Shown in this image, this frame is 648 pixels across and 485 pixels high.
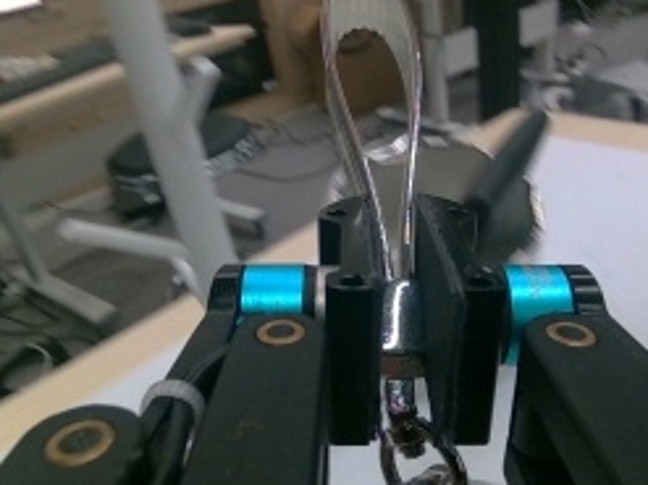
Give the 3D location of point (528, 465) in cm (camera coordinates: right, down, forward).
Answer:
(2.8, 3.0, 7.6)

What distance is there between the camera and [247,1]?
252.1 centimetres

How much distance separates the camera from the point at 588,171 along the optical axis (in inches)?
21.09

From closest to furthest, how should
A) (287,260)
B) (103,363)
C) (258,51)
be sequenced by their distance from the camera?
(103,363), (287,260), (258,51)

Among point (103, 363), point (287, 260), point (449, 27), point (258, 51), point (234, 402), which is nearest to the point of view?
point (234, 402)

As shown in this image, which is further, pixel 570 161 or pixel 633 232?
pixel 570 161

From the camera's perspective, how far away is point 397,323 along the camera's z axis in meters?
0.102

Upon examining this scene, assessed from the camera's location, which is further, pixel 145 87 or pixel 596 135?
pixel 596 135

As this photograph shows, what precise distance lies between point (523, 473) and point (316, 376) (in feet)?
0.109

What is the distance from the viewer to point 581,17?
3.506 m

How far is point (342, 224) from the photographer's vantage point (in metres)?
0.111

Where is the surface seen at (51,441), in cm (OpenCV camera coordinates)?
(-2.7, 2.0, 5.8)

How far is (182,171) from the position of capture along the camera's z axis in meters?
0.232

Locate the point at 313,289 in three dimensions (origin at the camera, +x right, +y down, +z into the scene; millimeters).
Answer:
(-2, 7, 90)

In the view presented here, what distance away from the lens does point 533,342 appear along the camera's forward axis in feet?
0.235

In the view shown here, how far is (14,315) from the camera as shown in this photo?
5.613 feet

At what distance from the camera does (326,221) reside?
115 mm

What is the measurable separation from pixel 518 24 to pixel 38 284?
1.508 meters

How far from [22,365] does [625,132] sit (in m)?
1.494

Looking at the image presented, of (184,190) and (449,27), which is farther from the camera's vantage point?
(449,27)

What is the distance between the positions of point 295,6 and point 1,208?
5.328 feet

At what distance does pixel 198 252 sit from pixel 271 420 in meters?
0.192

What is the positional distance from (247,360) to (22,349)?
66.90 inches
